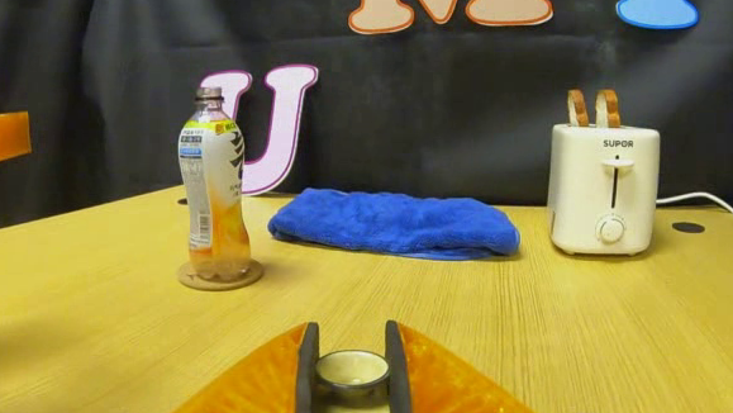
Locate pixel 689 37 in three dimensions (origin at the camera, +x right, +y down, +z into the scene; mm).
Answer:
(644, -341, 538)

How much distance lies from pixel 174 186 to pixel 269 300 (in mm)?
761

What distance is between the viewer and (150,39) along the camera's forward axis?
86.4 centimetres

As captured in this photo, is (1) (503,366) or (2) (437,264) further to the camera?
(2) (437,264)

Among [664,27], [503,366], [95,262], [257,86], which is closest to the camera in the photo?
[503,366]

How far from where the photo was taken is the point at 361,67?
0.77 metres

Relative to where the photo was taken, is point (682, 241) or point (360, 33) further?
point (360, 33)

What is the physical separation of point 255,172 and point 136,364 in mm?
665

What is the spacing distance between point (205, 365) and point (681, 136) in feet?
2.84

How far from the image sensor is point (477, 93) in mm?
730

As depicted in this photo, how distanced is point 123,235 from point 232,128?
33.6cm

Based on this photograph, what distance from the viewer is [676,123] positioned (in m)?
0.61

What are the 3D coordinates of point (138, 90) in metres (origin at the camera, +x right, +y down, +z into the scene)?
(-0.606, -0.330, 0.909)

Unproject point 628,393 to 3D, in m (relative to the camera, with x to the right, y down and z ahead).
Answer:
(0.180, 0.155, 0.210)

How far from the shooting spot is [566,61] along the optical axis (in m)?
0.65

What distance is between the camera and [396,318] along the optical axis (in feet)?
1.17

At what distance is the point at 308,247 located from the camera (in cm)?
55.1

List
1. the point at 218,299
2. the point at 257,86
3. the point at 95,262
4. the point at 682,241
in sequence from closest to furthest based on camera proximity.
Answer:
the point at 218,299
the point at 95,262
the point at 682,241
the point at 257,86

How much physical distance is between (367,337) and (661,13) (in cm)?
80.8

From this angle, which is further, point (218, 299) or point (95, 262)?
point (95, 262)

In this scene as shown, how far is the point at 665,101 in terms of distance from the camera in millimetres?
606

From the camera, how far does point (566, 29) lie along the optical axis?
24.63 inches

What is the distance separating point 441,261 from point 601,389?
29.3cm
